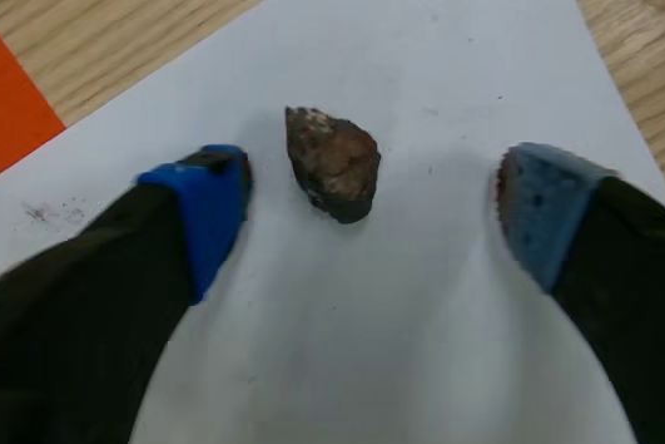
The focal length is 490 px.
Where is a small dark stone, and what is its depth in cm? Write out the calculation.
Pixel: (335, 157)
Edges: (293, 166), (378, 166)
Size in pixels = 378 - 293 = 85 px
Real size ≈ 1.8 cm
Depth = focal length × real size / size in pixels = 490 × 1.8 / 85 = 10.4 cm
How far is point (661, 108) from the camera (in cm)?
12.3
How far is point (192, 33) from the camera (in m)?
0.11
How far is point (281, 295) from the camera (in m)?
0.12
